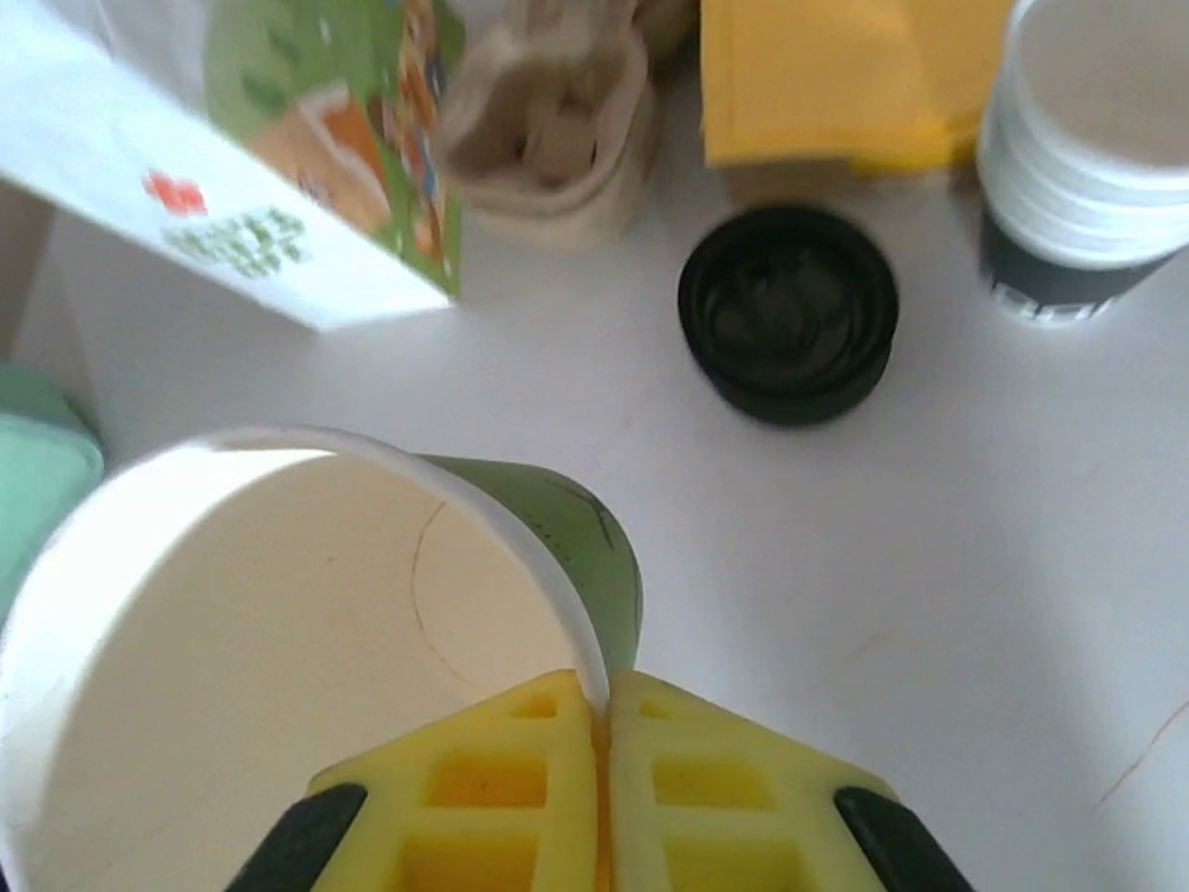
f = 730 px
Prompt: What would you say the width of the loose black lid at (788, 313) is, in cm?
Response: About 8.8 centimeters, judging by the image.

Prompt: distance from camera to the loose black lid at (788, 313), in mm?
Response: Around 324 millimeters.

